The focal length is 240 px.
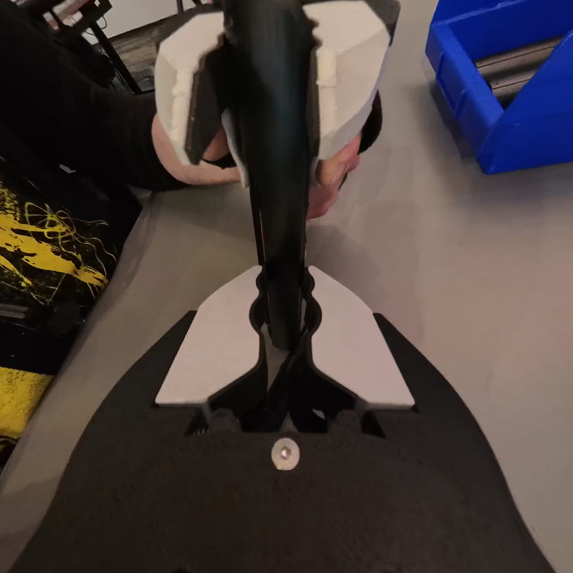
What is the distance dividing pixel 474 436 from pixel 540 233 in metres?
0.21

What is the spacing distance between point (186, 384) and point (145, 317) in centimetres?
20.6

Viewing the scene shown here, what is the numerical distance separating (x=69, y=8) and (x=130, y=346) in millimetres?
2949

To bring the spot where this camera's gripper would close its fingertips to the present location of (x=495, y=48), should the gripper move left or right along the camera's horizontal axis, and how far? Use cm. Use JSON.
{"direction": "right", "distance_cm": 24.5}

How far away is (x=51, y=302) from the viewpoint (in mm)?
221

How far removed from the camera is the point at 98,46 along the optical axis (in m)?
2.68

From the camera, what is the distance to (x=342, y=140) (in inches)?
2.57

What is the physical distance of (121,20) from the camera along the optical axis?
11.582 ft

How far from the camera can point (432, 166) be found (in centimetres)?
24.2

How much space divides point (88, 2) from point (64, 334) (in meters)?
3.09

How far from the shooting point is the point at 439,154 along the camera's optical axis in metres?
0.25

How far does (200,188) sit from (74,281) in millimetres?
176

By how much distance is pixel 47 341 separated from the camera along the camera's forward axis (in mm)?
222

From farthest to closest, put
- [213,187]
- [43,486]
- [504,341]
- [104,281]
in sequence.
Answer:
[213,187] → [104,281] → [43,486] → [504,341]

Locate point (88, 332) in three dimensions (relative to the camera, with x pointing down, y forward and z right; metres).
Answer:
(0.048, 0.247, -0.204)

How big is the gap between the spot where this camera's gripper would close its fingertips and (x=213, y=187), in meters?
0.23

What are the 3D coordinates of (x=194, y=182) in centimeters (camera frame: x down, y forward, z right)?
(-11.5, 26.8, -10.2)

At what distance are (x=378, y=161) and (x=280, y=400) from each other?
259 mm

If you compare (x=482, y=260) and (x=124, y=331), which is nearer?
(x=482, y=260)

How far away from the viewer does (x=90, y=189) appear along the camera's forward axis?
28.0 centimetres

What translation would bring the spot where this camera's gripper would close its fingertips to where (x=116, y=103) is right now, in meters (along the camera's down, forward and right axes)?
(-0.184, 0.109, -0.179)

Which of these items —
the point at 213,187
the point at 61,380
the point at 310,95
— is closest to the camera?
the point at 310,95

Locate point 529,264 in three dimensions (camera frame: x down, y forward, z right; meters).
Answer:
(-0.016, 0.176, 0.179)

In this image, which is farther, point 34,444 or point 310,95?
point 34,444

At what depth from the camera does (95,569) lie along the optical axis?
0.04m

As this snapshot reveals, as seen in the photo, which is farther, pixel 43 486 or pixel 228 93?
pixel 43 486

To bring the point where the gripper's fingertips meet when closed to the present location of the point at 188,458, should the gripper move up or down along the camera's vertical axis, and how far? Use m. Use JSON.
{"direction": "down", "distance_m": 0.043}
